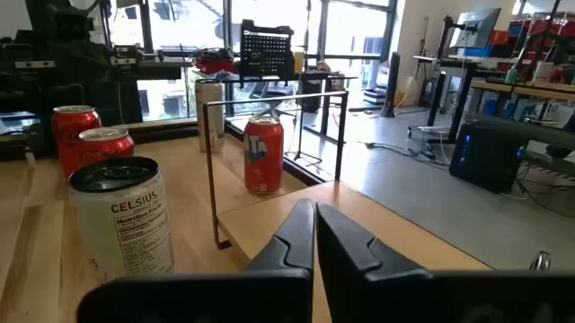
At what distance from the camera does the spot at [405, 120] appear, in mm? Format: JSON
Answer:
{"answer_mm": 4709}
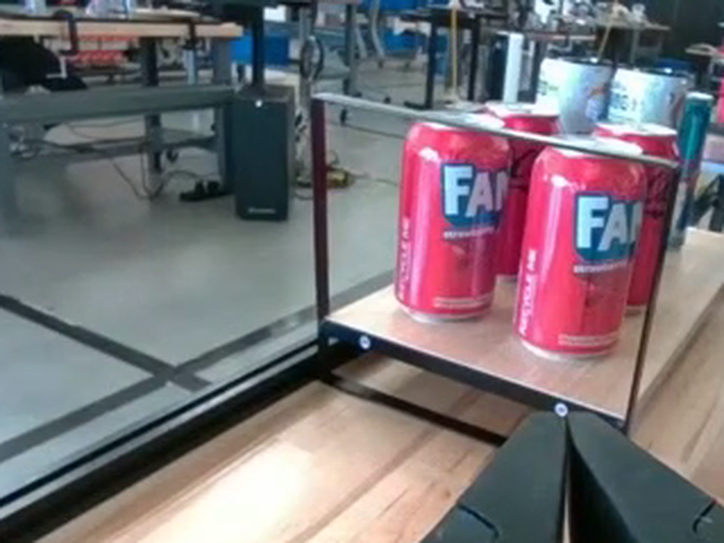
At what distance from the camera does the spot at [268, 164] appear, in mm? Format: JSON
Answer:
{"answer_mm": 3810}
